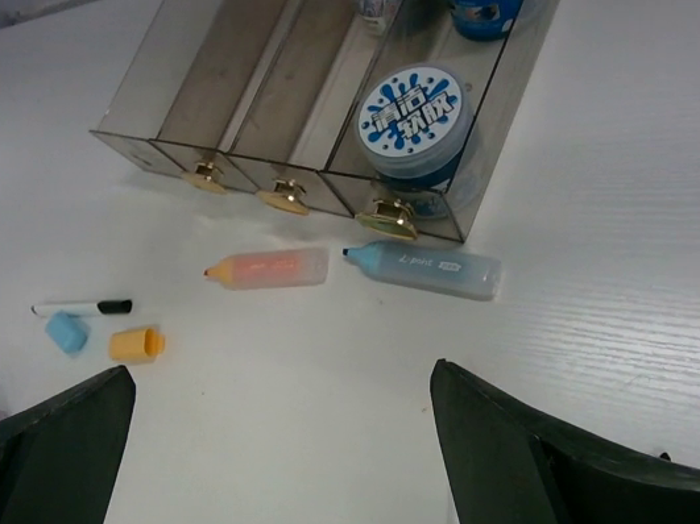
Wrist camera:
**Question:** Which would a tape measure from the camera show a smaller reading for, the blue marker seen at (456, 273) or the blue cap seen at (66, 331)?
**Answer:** the blue marker

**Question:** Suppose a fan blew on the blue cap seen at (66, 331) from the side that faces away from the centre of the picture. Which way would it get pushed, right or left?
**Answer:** right

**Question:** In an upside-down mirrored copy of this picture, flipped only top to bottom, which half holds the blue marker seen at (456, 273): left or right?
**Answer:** right

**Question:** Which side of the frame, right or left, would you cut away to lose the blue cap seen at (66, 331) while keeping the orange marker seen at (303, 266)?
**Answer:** left

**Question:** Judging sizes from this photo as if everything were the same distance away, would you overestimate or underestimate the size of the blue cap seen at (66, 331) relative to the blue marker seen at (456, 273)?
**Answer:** underestimate

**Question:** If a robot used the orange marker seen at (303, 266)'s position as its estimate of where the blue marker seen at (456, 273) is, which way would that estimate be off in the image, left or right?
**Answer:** left

